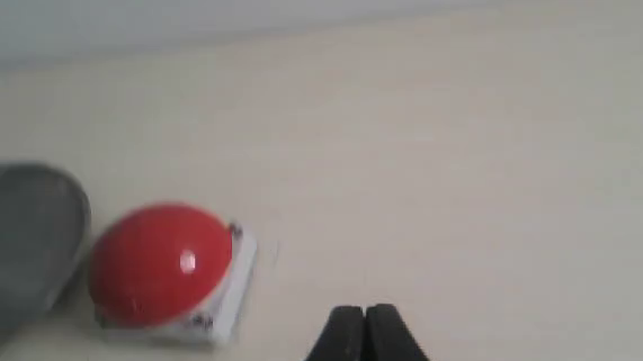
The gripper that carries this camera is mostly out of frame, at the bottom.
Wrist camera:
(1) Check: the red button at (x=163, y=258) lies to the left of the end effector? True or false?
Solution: true
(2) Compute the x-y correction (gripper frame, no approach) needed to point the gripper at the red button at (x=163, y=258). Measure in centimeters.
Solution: 11.2 left, 7.5 down
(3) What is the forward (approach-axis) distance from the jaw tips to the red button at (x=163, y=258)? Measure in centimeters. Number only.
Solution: 19.0
